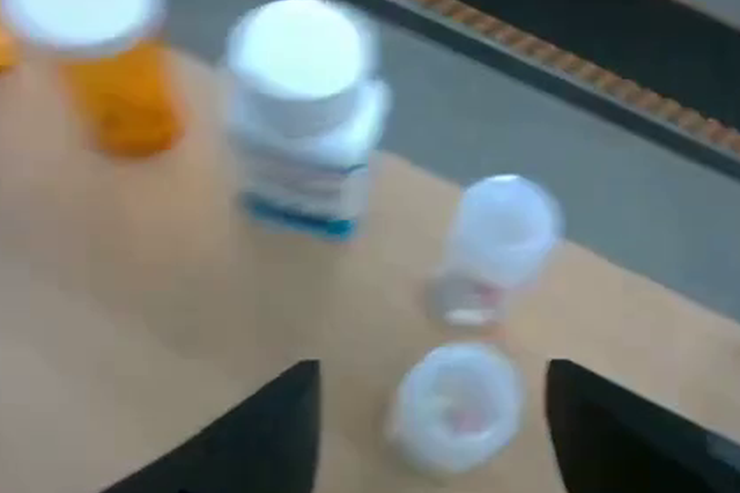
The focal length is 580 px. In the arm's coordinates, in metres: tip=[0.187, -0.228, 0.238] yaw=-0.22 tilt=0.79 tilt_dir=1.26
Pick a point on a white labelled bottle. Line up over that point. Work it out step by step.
White labelled bottle: at (302, 110)
Going straight down, the gripper lands at: (395, 471)
Offset right in the image: about -0.034 m
Offset up in the image: about 0.089 m
Image right, in the arm's axes = (cos(yaw), sin(yaw)) = (cos(-0.22), sin(-0.22)) = (0.976, -0.218)
Image up, in the arm's axes = (-sin(yaw), cos(yaw)) = (0.218, 0.976)
Move = offset right * image right + offset up * image up = -0.034 * (0.976, -0.218) + 0.089 * (0.218, 0.976) = (-0.014, 0.094) m
Goal = tip + move = (0.187, -0.228) + (-0.014, 0.094) = (0.173, -0.134) m
Distance to move = sqrt((-0.014)^2 + 0.094^2) = 0.095 m
Lined up already (within 0.02 m)? 0.095 >= 0.02, so no
